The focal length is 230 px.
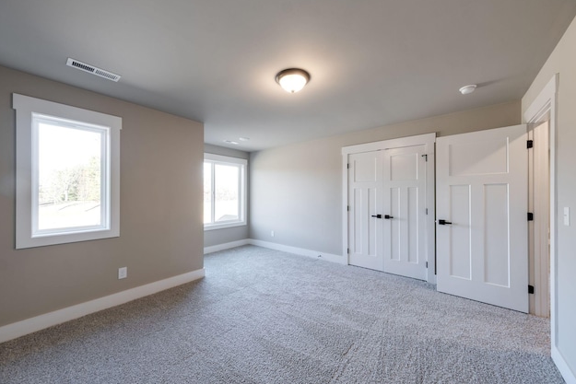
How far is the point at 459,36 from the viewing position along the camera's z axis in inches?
67.8

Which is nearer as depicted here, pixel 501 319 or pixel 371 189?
pixel 501 319

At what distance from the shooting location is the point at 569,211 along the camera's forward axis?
1.63m

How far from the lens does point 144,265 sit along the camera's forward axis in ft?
10.1

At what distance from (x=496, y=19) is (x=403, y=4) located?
0.69 metres

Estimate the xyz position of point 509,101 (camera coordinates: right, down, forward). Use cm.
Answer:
(272, -111, 290)

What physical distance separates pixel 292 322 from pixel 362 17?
8.80ft

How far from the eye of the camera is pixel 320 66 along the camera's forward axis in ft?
6.97

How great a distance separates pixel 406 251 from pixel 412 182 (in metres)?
1.09

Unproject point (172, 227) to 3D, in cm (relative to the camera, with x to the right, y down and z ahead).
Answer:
(-166, 52, 337)

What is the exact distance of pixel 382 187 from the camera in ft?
13.0

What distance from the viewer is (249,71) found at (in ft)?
7.23

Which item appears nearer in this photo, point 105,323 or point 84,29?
point 84,29

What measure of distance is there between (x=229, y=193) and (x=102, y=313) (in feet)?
11.4

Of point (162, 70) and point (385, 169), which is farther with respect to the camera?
point (385, 169)

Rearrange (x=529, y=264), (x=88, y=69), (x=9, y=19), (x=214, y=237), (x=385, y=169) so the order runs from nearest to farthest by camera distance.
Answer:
(x=9, y=19), (x=88, y=69), (x=529, y=264), (x=385, y=169), (x=214, y=237)

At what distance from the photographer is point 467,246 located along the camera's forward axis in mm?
2986

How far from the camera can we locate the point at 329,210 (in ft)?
15.3

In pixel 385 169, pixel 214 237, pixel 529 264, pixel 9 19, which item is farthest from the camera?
pixel 214 237

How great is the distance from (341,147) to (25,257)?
442cm

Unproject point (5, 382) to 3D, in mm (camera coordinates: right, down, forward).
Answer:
(-1982, 1336, 1644)

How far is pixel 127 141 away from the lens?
2.91 metres

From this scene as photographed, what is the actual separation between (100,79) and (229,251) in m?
3.86
